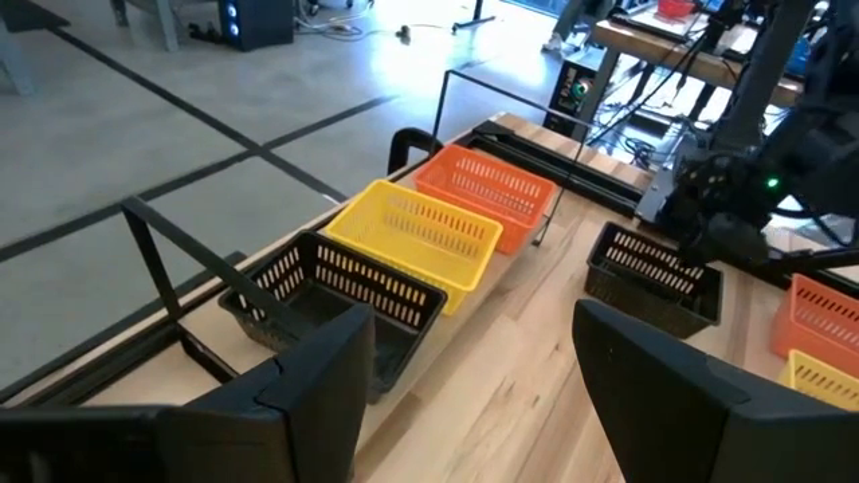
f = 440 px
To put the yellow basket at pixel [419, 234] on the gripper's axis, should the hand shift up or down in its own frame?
down
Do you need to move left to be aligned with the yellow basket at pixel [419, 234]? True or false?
true
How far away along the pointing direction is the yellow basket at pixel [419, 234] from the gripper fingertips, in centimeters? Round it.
38cm
